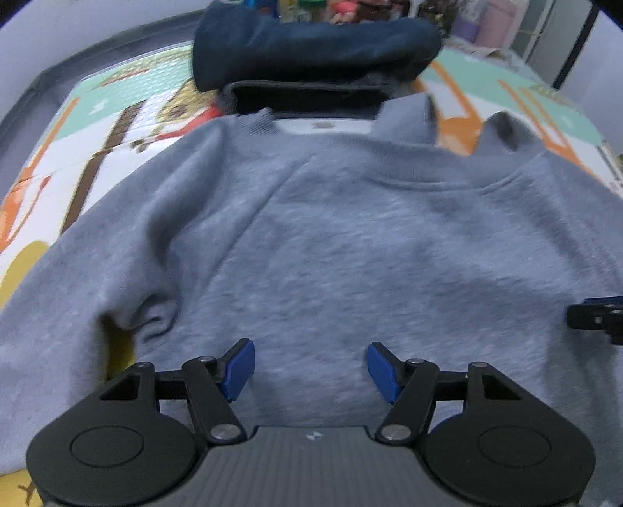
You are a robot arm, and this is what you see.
camera to the spot at pixel x=218, y=144 distance pls
(in centimetres) Reply in plain English. The depth of the spot at pixel x=218, y=144 is 20.5 centimetres.
From where this photo was taken, how far away is the spot at pixel x=317, y=322? (in centimetres) Reply in plain English. The range from the camera to the spot at pixel x=317, y=322 is 15.6 centimetres.
Kindly provide the distance between the spot at pixel x=361, y=177 and the spot at pixel x=317, y=322. (in centimetres) Reply in plain English. The 3D distance between the spot at pixel x=361, y=177 and the spot at pixel x=317, y=322 comes to 9.5 centimetres.
whats closer to the camera the spot at pixel x=524, y=226 or the spot at pixel x=541, y=127
Reply in plain English. When the spot at pixel x=524, y=226 and the spot at pixel x=541, y=127 are compared by distance to the camera, the closer is the spot at pixel x=524, y=226.
Given 20 centimetres, is the spot at pixel x=375, y=112 nearer the camera than that? (yes/no) No.
